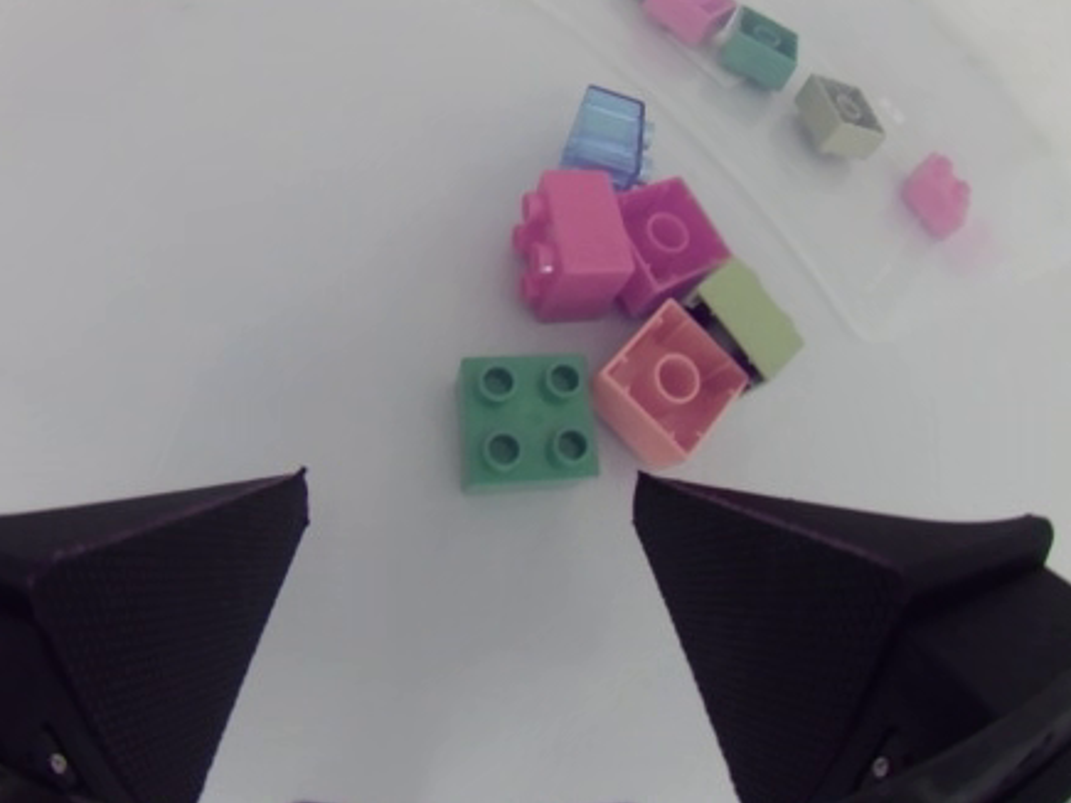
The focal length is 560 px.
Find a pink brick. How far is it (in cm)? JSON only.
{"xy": [567, 237], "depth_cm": 13.7}
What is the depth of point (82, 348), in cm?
14.3
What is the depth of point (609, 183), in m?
0.145
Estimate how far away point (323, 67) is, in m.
0.192
